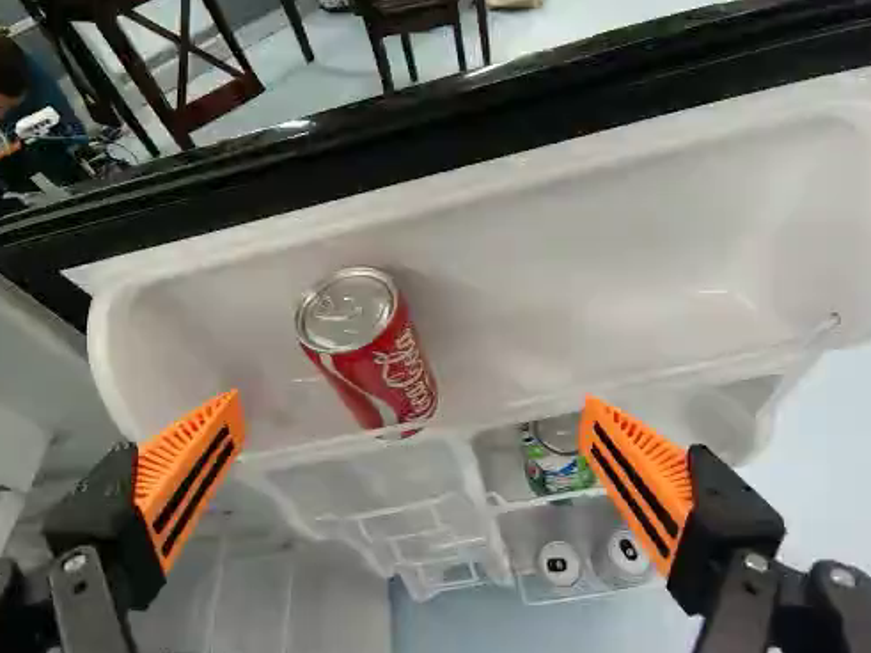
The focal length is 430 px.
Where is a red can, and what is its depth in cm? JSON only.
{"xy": [359, 338], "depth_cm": 19.8}
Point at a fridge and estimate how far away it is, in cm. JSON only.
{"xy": [655, 213], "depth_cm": 22.6}
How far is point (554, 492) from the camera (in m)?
0.365
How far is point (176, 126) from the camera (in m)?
1.634
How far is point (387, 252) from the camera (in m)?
0.225
